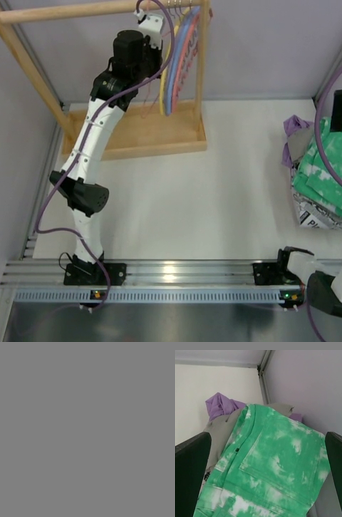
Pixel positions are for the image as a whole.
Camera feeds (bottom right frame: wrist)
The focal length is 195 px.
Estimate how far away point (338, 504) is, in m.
0.42
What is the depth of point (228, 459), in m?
0.37
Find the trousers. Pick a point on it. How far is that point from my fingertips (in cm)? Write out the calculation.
Where the fingertips would meet: pixel (267, 435), depth ≈ 14.9 cm
Trousers: pixel (282, 486), depth ≈ 37.5 cm
Forward = object depth − fingertip depth = 37.5 − 14.9 = 22.6 cm
Right of the fingertips ≈ 2.3 cm
Down from the fingertips ≈ 13.2 cm
Total distance = √(forward² + right² + down²) = √(22.6² + 2.3² + 13.2²) = 26.3 cm
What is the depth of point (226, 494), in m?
0.35
